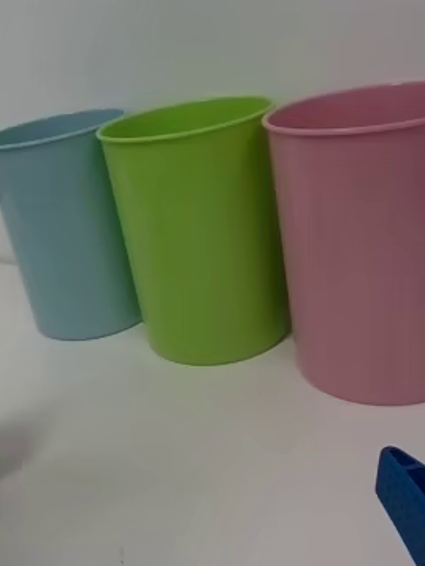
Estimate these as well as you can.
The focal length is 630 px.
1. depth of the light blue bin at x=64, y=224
about 61.6 centimetres
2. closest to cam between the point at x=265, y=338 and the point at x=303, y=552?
the point at x=303, y=552
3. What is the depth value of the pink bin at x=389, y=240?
about 44.7 centimetres
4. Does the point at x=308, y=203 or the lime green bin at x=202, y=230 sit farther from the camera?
the lime green bin at x=202, y=230
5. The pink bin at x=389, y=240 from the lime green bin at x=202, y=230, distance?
about 16.0 centimetres
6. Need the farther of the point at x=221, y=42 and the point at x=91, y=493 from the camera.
the point at x=221, y=42
